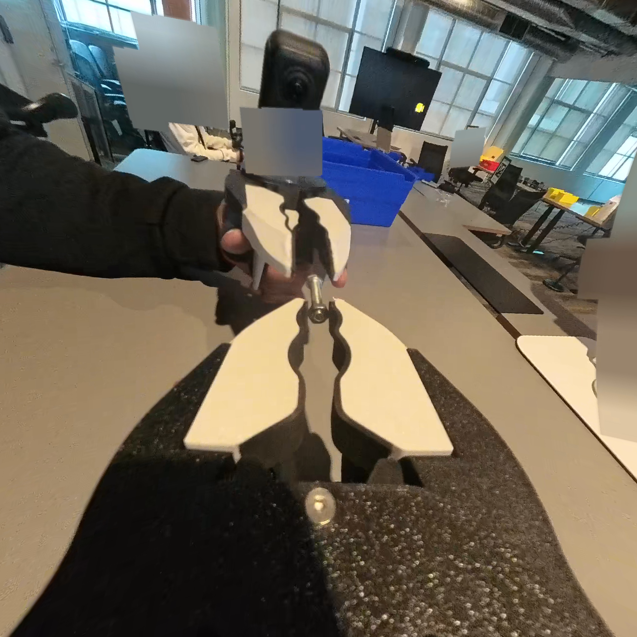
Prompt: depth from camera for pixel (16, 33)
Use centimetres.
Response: 213.5 centimetres.

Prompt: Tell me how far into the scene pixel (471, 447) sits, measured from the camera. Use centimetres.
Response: 6.2 centimetres.

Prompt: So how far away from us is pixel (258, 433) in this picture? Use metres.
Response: 0.064 metres.

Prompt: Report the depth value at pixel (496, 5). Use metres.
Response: 3.996 metres.

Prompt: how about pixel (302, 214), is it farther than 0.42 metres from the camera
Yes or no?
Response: No.

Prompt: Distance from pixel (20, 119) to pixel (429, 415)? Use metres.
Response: 0.621 metres.

